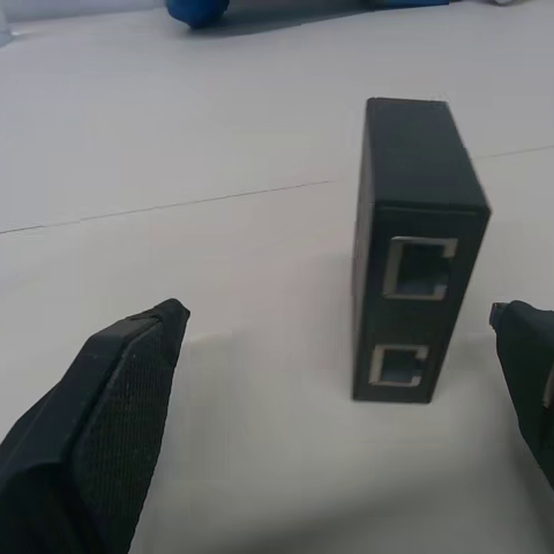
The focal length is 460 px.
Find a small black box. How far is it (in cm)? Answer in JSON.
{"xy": [423, 207], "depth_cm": 7.5}
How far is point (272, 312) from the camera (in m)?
0.12
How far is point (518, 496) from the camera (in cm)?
8.7
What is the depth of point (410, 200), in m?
0.07
